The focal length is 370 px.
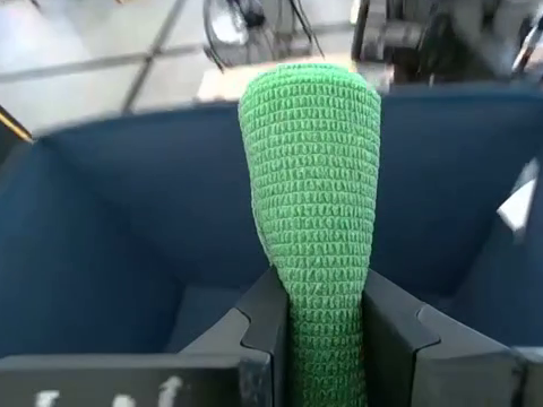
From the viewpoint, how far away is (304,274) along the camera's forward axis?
0.262ft

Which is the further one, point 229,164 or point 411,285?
point 411,285

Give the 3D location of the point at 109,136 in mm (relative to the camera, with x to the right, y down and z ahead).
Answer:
(-122, -51, 278)

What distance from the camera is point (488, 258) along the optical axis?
297mm

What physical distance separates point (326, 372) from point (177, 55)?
252.8 centimetres

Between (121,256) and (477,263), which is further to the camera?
(121,256)

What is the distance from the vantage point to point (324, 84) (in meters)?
0.082

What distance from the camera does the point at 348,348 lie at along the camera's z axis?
80 millimetres

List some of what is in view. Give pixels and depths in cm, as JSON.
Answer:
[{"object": "green bar", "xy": [312, 193], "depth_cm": 8.1}]

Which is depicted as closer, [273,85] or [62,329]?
[273,85]

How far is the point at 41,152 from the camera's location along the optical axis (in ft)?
0.952

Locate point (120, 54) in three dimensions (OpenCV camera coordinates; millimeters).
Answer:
(-1028, -1014, 2513)

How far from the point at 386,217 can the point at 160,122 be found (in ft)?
0.630

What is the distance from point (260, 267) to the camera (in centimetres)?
40.1

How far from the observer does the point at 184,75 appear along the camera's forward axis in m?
2.191

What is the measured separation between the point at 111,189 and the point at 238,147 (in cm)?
13.6

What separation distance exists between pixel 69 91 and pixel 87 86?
0.457ft

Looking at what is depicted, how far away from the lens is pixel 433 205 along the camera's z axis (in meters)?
0.279
